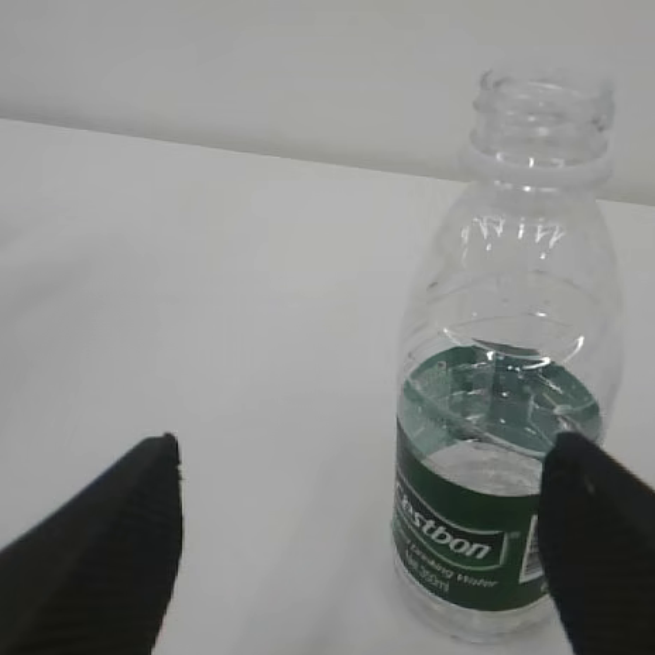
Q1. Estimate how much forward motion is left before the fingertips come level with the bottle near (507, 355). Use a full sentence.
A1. The along-axis distance from the fingertips to the bottle near (507, 355) works out to 4.6 cm.

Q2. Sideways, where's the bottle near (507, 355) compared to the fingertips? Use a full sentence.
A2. Measured left/right from the fingertips, the bottle near (507, 355) sits 3.7 cm to the right.

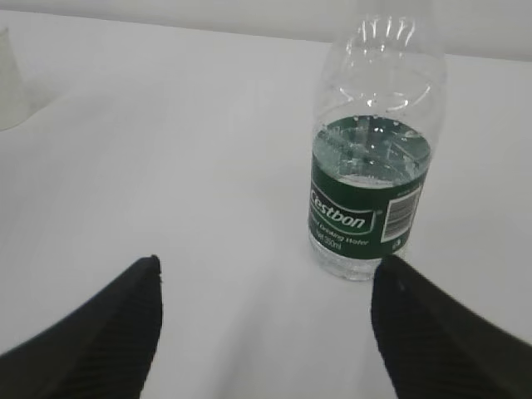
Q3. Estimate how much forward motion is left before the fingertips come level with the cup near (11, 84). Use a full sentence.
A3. The along-axis distance from the fingertips to the cup near (11, 84) works out to 29.0 cm.

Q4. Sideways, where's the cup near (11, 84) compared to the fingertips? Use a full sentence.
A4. Measured left/right from the fingertips, the cup near (11, 84) sits 22.8 cm to the left.

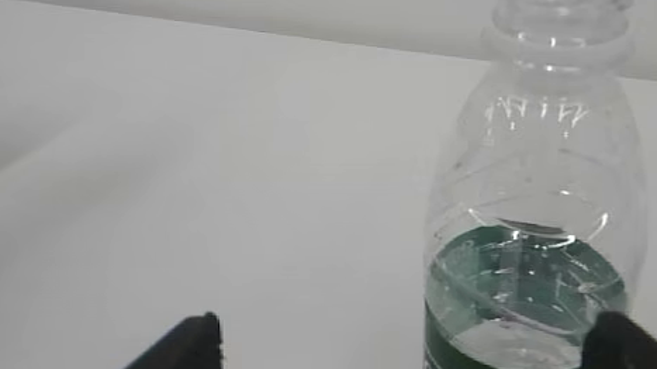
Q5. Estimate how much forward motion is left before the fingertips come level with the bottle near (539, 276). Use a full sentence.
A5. The along-axis distance from the fingertips to the bottle near (539, 276) works out to 4.6 cm.

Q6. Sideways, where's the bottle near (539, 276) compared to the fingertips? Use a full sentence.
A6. Measured left/right from the fingertips, the bottle near (539, 276) sits 3.6 cm to the right.

